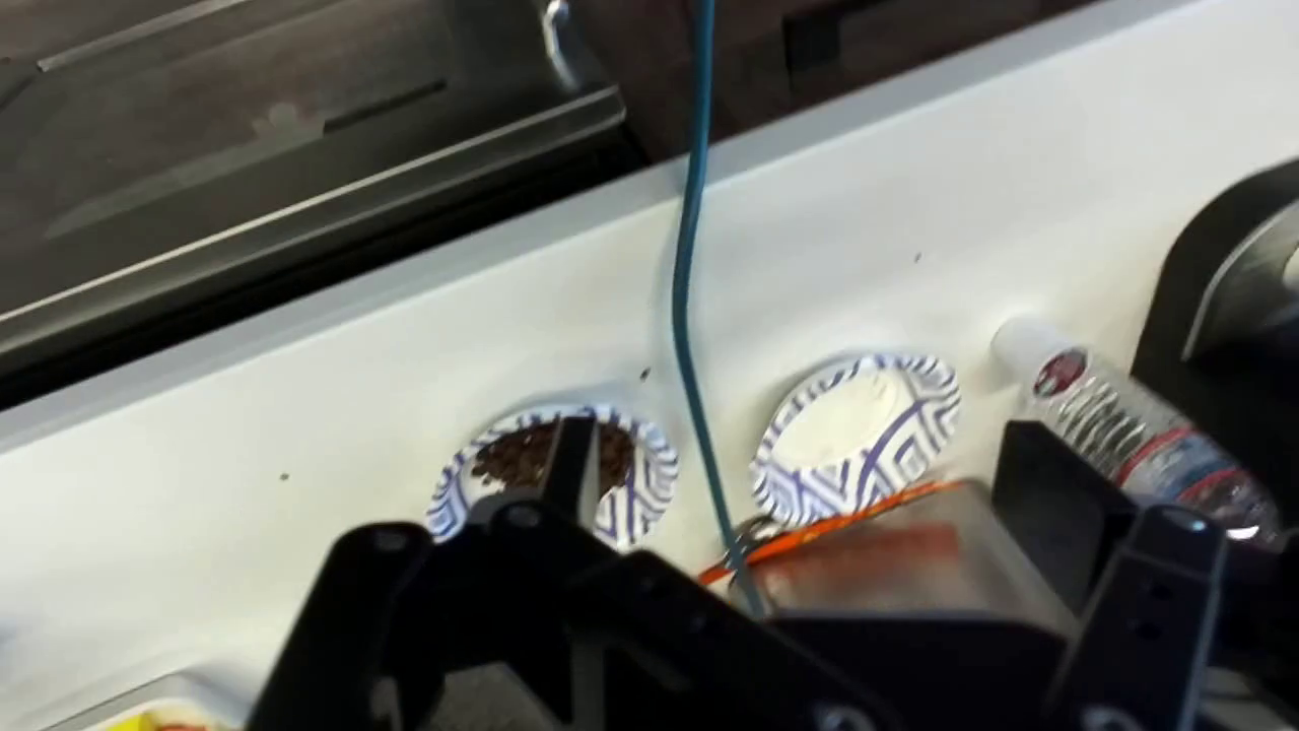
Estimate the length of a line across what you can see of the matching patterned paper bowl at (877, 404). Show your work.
True size ~ 14.6 cm
Edges: (751, 467), (959, 403)
Size in the image = sqrt((959 - 751)**2 + (467 - 403)**2) = 218 px
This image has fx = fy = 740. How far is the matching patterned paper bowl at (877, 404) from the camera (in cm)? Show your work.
Distance = focal length * true size / size in the image = 740 * 14.6 / 218 = 49.6 cm
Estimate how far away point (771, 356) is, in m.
0.46
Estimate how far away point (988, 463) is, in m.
0.61
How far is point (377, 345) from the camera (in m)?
0.38
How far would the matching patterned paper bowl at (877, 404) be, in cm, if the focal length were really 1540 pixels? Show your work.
Distance = focal length * true size / size in the image = 1540 * 14.6 / 218 = 103.1 cm
